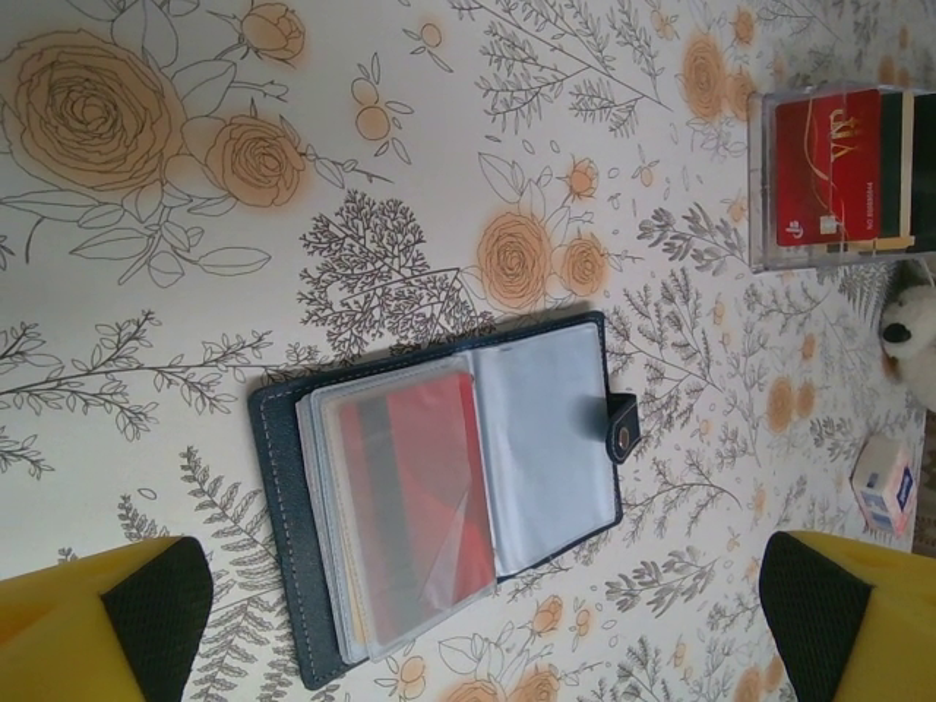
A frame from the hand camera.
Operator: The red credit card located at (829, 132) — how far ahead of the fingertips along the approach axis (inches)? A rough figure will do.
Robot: Roughly 11 in.
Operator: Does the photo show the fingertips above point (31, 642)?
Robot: Yes.
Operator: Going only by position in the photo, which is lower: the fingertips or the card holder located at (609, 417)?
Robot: In the photo, the fingertips appear lower than the card holder located at (609, 417).
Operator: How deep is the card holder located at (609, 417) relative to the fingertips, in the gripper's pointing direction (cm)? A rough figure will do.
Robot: Roughly 15 cm ahead of the tips.
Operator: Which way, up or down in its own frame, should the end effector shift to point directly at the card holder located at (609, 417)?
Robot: Shift down.
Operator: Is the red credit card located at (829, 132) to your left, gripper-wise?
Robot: No
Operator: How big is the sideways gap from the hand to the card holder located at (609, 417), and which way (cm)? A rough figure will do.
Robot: It's 6 cm right.
